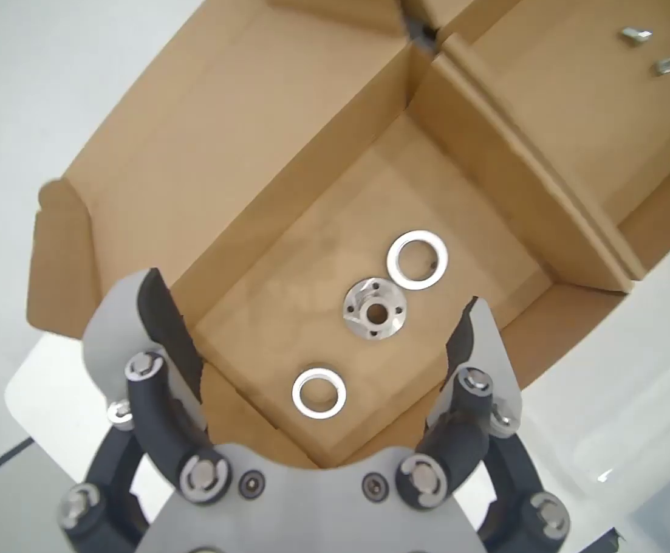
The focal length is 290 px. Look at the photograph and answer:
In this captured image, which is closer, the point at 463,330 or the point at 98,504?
the point at 98,504

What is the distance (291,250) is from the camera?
0.261 meters

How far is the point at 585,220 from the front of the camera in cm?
19.6

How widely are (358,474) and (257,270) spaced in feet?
0.723

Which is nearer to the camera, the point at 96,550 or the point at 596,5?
the point at 96,550

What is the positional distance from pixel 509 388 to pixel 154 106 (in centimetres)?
39.4

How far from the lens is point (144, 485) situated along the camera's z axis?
28.7 cm

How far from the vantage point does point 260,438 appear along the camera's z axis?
25.3 cm

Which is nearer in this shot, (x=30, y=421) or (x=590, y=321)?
(x=590, y=321)

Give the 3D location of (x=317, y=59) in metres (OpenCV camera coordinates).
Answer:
(-0.012, -0.152, 0.201)

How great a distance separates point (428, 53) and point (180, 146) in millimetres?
214

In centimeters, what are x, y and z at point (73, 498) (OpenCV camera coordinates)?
(-6.4, 5.4, 6.0)

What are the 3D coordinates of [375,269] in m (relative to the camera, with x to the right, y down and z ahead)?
(0.035, -0.006, 0.263)

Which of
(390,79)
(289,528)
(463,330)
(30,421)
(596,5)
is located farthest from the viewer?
(30,421)

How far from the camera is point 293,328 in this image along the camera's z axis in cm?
26.8

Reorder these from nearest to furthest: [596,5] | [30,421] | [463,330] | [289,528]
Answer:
1. [289,528]
2. [463,330]
3. [596,5]
4. [30,421]

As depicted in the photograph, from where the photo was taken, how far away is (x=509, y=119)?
0.186 meters

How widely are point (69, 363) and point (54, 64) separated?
1.194 m

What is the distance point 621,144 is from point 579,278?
0.429 ft

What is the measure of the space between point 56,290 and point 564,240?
395 millimetres

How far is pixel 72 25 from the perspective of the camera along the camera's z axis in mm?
830

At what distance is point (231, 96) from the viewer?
24.0 centimetres

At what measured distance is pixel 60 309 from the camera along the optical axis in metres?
0.202
